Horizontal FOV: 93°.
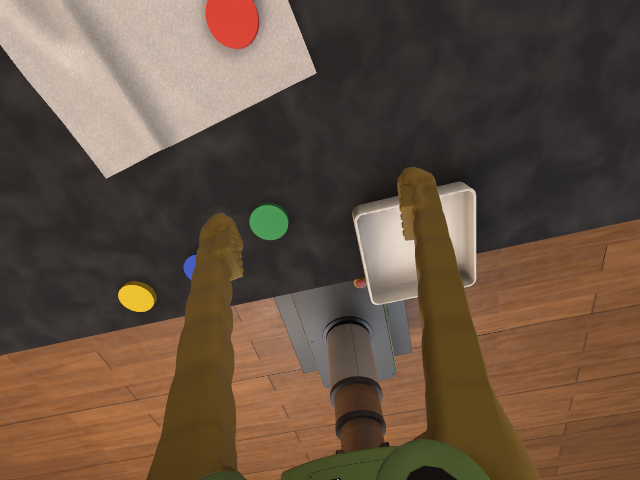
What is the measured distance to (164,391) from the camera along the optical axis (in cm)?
166.8

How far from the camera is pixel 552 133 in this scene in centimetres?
31.9

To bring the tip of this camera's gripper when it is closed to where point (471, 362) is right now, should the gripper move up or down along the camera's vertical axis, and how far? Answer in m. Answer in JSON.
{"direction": "down", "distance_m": 0.041}

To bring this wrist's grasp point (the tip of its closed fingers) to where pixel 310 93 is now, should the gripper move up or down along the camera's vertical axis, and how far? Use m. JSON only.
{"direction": "up", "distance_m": 0.126}

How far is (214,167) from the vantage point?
32.7cm

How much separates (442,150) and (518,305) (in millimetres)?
1439

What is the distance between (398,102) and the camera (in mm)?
301

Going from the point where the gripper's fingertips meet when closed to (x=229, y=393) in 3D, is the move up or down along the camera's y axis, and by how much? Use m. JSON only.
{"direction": "down", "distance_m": 0.057}

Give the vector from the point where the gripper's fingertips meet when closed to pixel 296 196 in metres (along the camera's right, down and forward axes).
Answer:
(-0.025, -0.033, 0.172)

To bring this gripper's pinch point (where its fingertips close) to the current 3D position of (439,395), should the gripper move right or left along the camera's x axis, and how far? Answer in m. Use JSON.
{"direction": "right", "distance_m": 0.025}

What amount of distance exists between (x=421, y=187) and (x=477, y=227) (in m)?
0.26

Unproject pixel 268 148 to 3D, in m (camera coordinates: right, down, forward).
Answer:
(-0.054, -0.096, 0.319)

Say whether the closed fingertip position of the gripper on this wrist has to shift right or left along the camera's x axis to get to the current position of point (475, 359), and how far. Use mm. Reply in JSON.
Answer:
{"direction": "right", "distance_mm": 34}

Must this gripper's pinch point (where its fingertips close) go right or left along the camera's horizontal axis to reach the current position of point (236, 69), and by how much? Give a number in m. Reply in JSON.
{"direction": "left", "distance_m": 0.076}

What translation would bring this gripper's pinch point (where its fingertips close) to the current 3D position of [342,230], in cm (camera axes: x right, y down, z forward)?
(2.9, 0.5, 19.3)

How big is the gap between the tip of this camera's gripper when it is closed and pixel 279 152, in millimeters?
172

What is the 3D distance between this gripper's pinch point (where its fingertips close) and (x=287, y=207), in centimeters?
18.2

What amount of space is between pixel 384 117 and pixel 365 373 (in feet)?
2.73

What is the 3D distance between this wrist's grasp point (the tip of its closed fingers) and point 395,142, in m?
0.19

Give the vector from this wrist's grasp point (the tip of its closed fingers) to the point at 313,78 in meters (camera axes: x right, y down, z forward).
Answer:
(-0.004, -0.137, 0.117)
